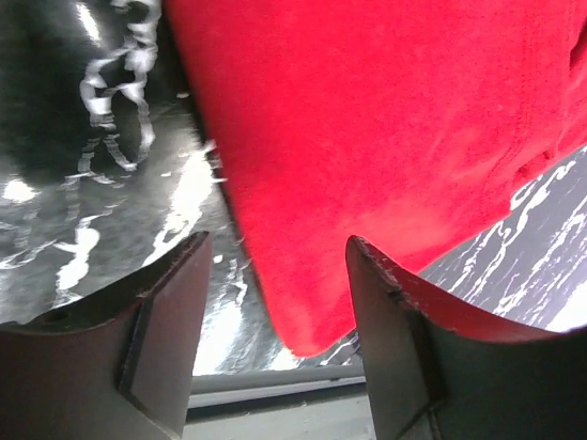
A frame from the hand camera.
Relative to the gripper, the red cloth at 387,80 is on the right.
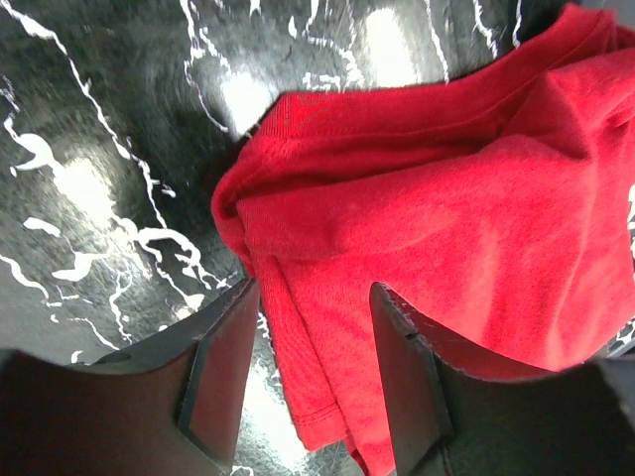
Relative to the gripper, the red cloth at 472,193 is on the right.
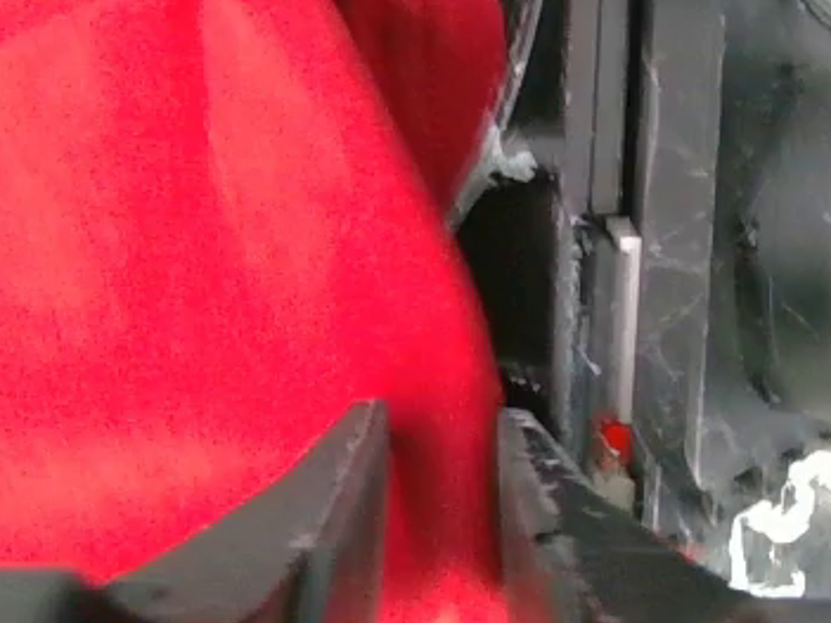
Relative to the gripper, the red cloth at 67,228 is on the left.
